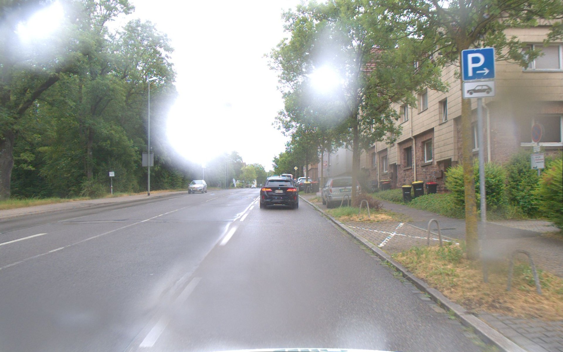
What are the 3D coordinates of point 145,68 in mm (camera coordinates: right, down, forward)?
(-14779, -10543, 49931)

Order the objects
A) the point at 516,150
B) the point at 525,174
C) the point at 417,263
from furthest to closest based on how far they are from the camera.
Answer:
the point at 516,150 > the point at 525,174 > the point at 417,263

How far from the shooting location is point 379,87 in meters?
20.6

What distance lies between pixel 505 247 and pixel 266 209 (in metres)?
13.9

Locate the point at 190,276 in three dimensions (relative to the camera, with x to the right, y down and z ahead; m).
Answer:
(-1.46, 1.51, 7.22)

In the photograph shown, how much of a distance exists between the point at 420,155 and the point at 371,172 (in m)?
13.1

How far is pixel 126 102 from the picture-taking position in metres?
51.1

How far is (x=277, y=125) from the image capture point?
48141mm

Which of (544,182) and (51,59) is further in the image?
(51,59)

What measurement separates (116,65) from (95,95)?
17.3 ft

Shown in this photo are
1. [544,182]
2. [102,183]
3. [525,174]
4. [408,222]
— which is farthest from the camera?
[102,183]

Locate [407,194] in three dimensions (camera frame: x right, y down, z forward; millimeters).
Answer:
(6071, 1001, 23743)

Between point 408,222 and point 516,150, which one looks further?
point 516,150

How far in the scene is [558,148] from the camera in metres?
18.1

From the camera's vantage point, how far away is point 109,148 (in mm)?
44142

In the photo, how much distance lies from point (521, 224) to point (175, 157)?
5792 cm

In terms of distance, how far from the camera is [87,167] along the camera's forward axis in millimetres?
44939

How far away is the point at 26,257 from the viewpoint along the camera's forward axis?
8.64m

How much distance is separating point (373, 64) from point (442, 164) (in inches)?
289

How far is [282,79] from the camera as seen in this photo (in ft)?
61.2

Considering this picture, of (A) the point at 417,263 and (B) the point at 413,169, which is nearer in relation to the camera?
(A) the point at 417,263

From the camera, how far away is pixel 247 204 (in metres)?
25.5

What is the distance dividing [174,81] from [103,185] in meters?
15.8
